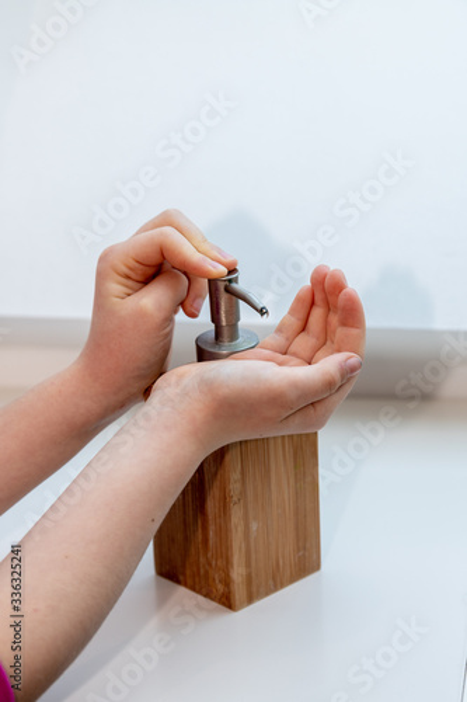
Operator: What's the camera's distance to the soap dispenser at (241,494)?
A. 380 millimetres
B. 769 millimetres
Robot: B
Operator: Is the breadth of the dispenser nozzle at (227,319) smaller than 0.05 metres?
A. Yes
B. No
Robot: A
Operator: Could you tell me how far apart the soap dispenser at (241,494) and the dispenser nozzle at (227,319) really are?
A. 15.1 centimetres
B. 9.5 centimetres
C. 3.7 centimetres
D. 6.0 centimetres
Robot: B
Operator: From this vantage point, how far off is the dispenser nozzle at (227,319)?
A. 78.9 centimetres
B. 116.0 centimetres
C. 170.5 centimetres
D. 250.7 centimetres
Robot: A
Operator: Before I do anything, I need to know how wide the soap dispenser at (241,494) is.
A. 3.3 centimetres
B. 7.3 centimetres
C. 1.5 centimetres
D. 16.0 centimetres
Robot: B
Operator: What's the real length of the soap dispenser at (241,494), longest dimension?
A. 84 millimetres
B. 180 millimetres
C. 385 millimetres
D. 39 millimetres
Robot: B
